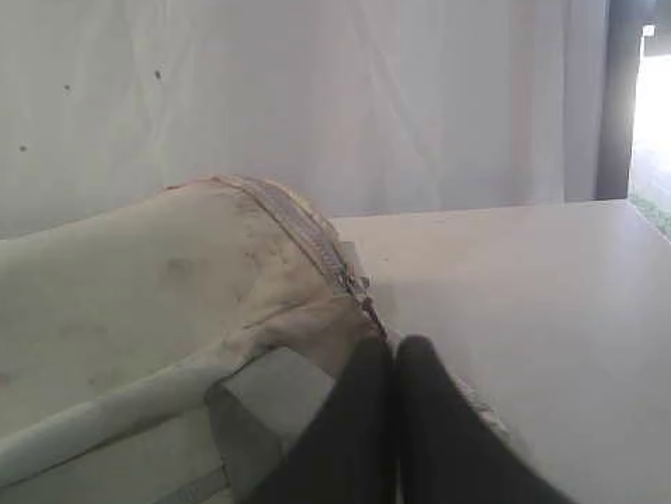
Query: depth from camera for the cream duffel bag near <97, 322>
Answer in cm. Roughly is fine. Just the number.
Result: 34
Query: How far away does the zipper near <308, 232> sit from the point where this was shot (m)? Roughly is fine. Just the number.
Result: 0.40
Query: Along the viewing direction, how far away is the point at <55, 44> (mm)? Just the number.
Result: 736
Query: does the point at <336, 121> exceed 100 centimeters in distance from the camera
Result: No.
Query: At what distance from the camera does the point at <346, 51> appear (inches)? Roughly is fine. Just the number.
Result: 29
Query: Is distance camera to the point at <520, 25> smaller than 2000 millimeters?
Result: Yes.
